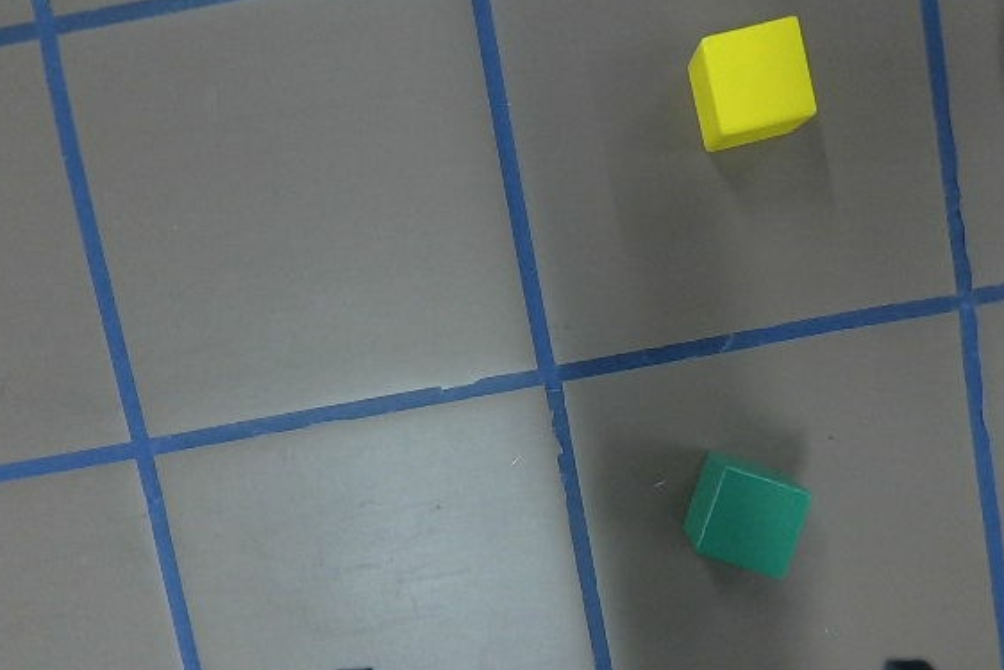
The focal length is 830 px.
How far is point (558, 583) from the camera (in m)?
0.487
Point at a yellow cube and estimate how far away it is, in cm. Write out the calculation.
Pixel: (751, 77)
Endpoints: (696, 97), (809, 69)
Apparent size = sqrt((809 - 696)^2 + (97 - 69)^2) = 116 px
Actual size ≈ 5.8 cm
Distance = focal length * actual size / apparent size = 830 * 5.8 / 116 = 41.5 cm
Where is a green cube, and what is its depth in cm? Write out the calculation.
Pixel: (745, 508)
Endpoints: (692, 497), (798, 533)
Apparent size = sqrt((798 - 692)^2 + (533 - 497)^2) = 112 px
Actual size ≈ 6.0 cm
Distance = focal length * actual size / apparent size = 830 * 6.0 / 112 = 44.5 cm
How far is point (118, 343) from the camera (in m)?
0.471
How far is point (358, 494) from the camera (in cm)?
48.1
